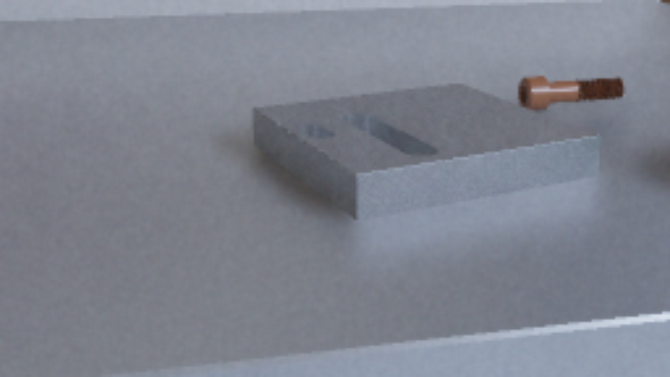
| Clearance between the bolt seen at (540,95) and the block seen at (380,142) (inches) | 1.8 |
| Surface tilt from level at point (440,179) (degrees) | 90 |
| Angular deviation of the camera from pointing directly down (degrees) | 71 |
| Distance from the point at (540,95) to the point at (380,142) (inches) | 7.6 |
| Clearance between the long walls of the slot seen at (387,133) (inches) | 0.8 |
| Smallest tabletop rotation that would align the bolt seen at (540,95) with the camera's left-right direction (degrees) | 11 |
